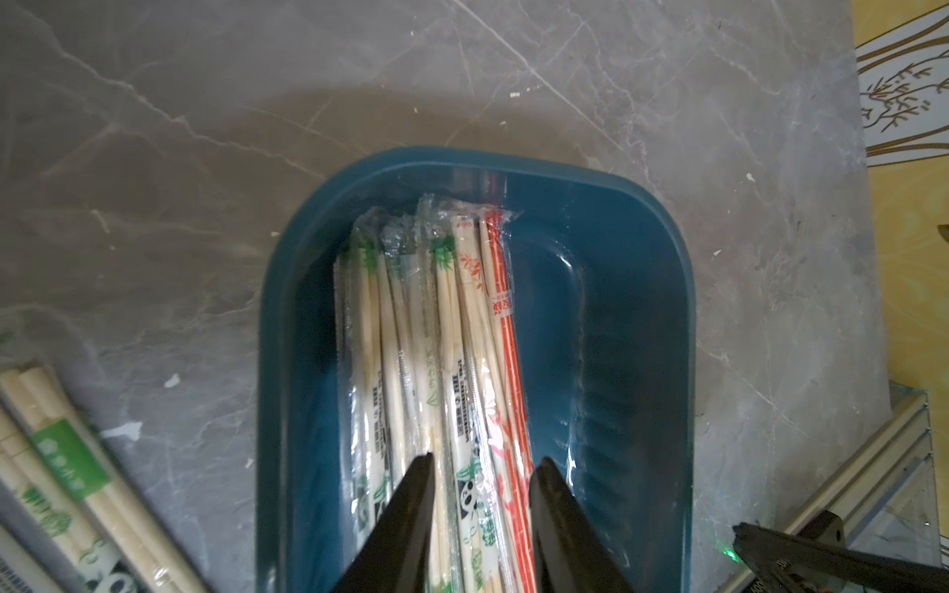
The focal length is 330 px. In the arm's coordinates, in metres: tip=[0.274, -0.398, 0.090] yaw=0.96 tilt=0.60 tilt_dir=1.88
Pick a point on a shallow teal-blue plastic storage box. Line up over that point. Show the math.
Shallow teal-blue plastic storage box: at (604, 295)
Going straight down, the gripper lands at: (431, 415)
Offset right in the image ≈ 0.097 m
Offset up in the image ≈ 0.047 m
Image right, in the arm's axes = (cos(yaw), sin(yaw)) = (cos(0.96), sin(0.96)) = (0.574, 0.819)
Image up, in the arm's axes = (-sin(yaw), cos(yaw)) = (-0.819, 0.574)
Move = offset right · image right + offset up · image up = 0.097 · (0.574, 0.819) + 0.047 · (-0.819, 0.574) = (0.017, 0.106) m
Goal = tip + move = (0.274, -0.398) + (0.017, 0.106) = (0.291, -0.292) m
Length of the move = √(0.017² + 0.106²) = 0.107 m
Lined up before the move (within 0.02 m)? 0.107 ≥ 0.02, so no
